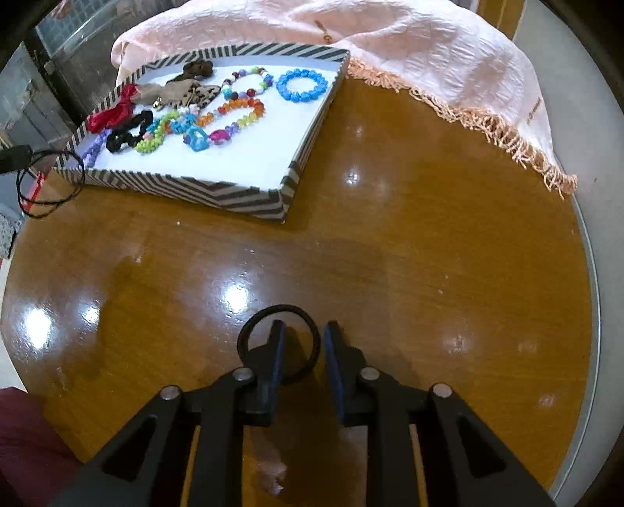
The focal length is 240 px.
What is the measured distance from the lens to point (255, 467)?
0.102m

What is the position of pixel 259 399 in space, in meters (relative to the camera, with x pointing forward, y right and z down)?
(0.070, -0.014, 0.044)

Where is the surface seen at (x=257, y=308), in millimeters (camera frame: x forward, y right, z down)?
(135, -26, 24)

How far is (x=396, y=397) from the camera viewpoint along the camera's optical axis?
65 mm

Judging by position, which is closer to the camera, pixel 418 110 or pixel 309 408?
pixel 309 408

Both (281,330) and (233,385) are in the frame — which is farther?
(281,330)

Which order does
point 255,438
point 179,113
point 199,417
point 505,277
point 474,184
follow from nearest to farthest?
point 199,417 < point 255,438 < point 505,277 < point 474,184 < point 179,113

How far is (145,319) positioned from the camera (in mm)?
134

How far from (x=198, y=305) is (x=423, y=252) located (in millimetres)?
147

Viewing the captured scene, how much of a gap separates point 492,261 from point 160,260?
0.799 ft

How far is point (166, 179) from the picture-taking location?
0.425 ft

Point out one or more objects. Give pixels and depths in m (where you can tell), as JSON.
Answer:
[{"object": "round wooden table", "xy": [429, 254], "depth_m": 0.142}, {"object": "thin black hair tie", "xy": [48, 183]}, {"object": "black elastic ring", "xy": [272, 309]}]

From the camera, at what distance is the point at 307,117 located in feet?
0.603

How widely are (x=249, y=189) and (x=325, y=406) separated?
0.125 m

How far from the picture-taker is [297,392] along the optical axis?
0.119m

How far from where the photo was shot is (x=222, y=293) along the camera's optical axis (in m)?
0.138

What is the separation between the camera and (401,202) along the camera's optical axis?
155 millimetres

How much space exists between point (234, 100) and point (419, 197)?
0.664 ft
